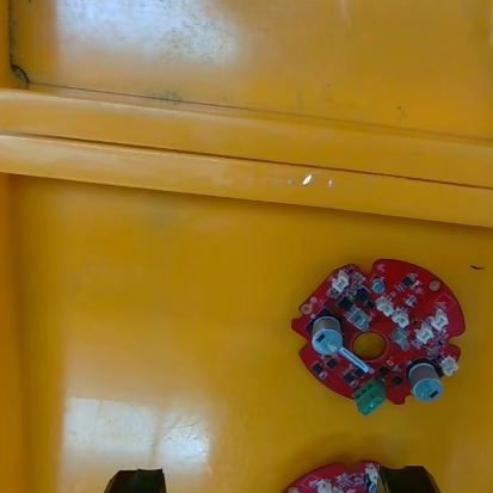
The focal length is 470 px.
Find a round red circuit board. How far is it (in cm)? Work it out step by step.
Pixel: (420, 299)
Edge pixels: (312, 372), (448, 287)
Size in pixels = sqrt((448 - 312)^2 + (372 - 287)^2) = 160 px
True size: about 9.0 cm
Depth = focal length * true size / size in pixels = 470 * 9.0 / 160 = 26.4 cm
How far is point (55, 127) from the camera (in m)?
0.175
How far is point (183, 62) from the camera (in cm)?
23.0
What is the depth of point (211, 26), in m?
0.225
